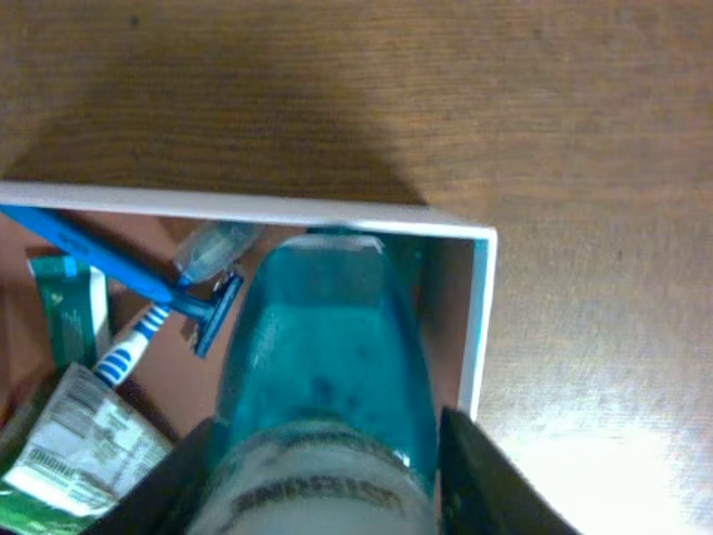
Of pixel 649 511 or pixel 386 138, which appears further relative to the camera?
pixel 649 511

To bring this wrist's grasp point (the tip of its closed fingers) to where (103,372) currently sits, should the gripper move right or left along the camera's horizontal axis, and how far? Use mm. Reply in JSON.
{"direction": "left", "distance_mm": 94}

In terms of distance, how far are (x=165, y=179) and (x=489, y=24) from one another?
0.146 metres

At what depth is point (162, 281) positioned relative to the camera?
193 millimetres

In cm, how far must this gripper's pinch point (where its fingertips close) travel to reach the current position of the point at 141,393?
15.2

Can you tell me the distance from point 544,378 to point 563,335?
21mm

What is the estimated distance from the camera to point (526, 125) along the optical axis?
20.0cm

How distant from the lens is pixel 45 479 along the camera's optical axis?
5.82 inches

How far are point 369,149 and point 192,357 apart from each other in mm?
120

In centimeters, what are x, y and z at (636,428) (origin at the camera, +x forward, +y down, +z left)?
(22.5, 7.1, -12.3)

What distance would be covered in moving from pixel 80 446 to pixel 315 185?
0.134 meters

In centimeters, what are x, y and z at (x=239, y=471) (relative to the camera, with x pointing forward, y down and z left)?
(6.7, 2.9, 1.7)

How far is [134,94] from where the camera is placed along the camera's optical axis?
194 mm

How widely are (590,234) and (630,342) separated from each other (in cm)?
5.1

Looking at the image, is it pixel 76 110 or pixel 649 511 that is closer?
pixel 76 110

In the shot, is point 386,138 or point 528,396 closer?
point 386,138

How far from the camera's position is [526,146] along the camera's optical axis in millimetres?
202

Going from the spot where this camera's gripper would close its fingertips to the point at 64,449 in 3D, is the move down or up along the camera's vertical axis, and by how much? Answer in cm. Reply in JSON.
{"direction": "down", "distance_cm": 2.8}

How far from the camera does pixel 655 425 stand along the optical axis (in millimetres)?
225

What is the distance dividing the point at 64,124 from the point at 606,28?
224mm

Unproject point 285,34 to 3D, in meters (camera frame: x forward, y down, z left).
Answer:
(0.192, -0.094, 0.029)

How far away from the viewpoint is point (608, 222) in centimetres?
20.8

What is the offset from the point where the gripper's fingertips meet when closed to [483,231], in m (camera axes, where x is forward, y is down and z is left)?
(0.020, -0.043, -0.038)

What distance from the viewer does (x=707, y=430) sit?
225 mm

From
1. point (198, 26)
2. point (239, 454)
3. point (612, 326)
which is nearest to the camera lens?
point (239, 454)

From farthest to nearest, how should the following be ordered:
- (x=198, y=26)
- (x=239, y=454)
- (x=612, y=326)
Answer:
(x=612, y=326), (x=198, y=26), (x=239, y=454)

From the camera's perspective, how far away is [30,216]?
0.188 metres
